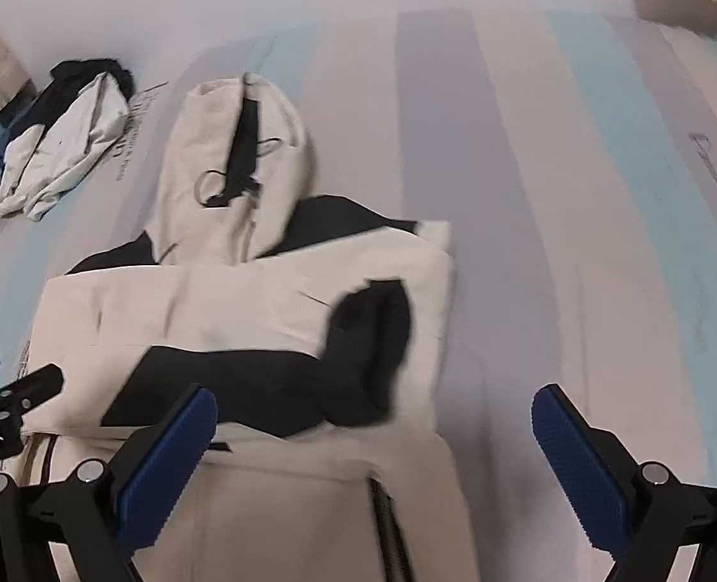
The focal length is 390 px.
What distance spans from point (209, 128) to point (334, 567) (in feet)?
1.735

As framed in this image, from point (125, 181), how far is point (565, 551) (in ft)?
2.493

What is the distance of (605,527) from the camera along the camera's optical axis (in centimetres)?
5.9

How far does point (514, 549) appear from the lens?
0.752 feet

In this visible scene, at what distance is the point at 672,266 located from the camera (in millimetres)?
321

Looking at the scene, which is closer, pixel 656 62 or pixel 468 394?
pixel 468 394

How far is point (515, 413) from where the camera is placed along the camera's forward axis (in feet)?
0.939

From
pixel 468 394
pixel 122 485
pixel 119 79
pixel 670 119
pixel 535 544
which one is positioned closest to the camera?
pixel 122 485

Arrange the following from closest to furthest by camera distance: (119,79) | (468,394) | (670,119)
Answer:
1. (468,394)
2. (670,119)
3. (119,79)

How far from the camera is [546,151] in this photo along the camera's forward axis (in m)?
0.430

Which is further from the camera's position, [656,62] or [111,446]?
[656,62]

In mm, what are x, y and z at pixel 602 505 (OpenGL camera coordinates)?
(51, -47, -62)

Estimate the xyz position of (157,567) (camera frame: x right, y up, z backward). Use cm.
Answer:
(-18.1, -24.4, -24.8)

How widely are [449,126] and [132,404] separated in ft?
1.630

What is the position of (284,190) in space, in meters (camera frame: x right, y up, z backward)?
(-0.083, 0.110, -0.416)

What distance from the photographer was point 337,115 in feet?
1.724

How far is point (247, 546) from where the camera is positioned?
0.848 ft

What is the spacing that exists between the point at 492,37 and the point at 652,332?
21.90 inches

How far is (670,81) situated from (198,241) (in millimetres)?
811

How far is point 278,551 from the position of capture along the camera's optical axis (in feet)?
0.832

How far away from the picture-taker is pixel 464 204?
41.1cm

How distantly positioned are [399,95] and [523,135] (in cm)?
19.4

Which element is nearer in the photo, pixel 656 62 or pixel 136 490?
pixel 136 490
